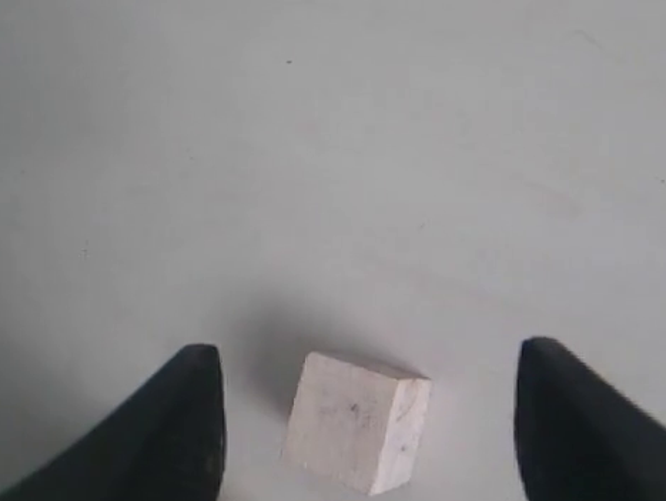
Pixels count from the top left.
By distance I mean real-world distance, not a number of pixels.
> distance the spot at (419,157) and the spot at (485,169)
approximately 1.2 inches
> Report the depth value at the spot at (419,157).
approximately 12.3 inches
> Depth reading at the spot at (539,106)?
approximately 11.5 inches
> What depth would a depth sensor at the camera report for the spot at (485,169)?
approximately 11.7 inches
> the spot at (504,34) vs the spot at (635,480), which is further away
the spot at (504,34)
